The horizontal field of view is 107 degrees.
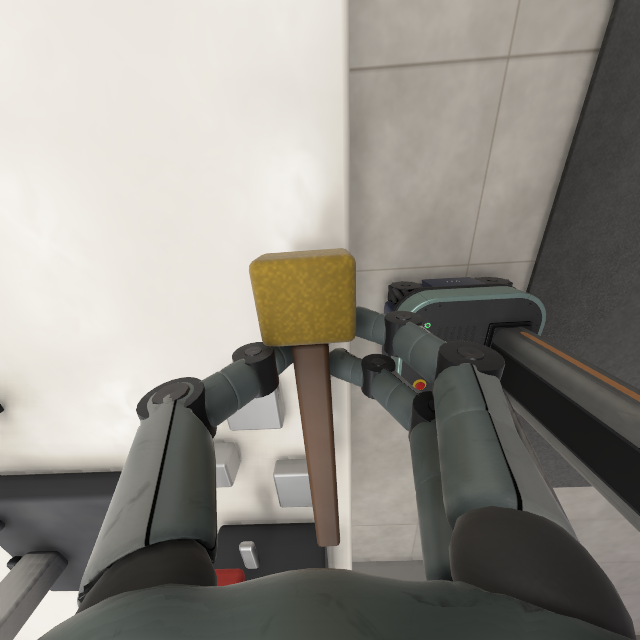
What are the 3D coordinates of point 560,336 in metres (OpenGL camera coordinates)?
(1.049, -0.072, -1.017)

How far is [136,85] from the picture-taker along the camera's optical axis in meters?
0.13

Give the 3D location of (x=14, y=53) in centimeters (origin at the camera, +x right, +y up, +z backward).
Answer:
(-16.3, 14.2, -12.4)

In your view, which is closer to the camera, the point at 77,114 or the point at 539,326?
the point at 77,114

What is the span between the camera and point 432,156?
0.78 meters

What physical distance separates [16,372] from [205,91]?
280 mm

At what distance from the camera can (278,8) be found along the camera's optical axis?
11.7cm

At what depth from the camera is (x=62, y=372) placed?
20.6 cm

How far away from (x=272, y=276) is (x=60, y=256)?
0.18 metres

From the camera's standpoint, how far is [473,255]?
2.961 feet

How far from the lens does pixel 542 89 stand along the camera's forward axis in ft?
2.32

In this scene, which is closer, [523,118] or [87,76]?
[87,76]

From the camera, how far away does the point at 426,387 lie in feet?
2.78

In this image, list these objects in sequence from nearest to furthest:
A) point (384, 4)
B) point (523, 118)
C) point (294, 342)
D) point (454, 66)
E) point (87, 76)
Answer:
1. point (294, 342)
2. point (87, 76)
3. point (384, 4)
4. point (454, 66)
5. point (523, 118)

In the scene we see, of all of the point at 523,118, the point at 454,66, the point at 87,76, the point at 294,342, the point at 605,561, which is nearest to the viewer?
the point at 294,342

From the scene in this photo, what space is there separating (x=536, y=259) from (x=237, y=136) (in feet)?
3.84

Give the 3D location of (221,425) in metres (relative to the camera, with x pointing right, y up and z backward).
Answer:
(-0.098, -0.105, -0.231)

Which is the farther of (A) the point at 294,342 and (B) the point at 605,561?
(B) the point at 605,561

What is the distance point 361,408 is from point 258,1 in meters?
1.28

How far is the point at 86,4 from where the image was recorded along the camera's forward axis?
11.7cm

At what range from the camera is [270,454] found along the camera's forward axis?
0.25 metres

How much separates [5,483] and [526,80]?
138.4 centimetres

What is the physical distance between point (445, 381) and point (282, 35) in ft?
0.60
